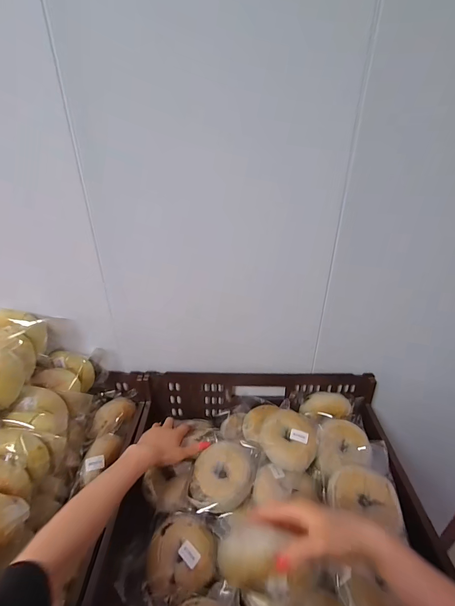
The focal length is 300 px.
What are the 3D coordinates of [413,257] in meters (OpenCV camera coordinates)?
(0.525, -0.129, 0.851)

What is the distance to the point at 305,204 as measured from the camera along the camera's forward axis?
607 millimetres

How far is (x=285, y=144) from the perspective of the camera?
1.914 feet

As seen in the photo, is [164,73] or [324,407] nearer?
[164,73]

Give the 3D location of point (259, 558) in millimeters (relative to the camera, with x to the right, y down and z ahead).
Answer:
(34, 270, 319)

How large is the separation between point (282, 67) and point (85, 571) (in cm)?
82.4

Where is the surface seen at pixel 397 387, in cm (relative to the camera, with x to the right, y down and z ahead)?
(51.9, 25.8, 91.9)

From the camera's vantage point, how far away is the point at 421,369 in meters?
0.87

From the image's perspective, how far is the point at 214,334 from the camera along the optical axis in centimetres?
65.1

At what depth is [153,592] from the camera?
1.357ft

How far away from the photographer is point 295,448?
1.722 ft

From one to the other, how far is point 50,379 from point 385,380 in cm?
91.0

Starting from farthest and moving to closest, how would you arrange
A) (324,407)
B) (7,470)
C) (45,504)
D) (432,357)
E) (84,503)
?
(432,357), (324,407), (45,504), (7,470), (84,503)

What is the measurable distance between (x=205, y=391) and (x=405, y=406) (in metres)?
0.65

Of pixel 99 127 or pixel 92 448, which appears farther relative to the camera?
pixel 92 448

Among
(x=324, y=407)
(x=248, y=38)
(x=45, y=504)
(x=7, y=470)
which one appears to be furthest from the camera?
(x=324, y=407)

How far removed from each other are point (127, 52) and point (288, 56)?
0.27m

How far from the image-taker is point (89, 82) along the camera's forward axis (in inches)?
16.76

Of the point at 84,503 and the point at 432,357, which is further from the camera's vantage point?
the point at 432,357

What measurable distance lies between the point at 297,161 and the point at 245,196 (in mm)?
120

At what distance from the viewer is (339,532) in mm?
326

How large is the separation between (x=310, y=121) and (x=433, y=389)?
778 millimetres

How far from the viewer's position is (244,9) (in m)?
0.48
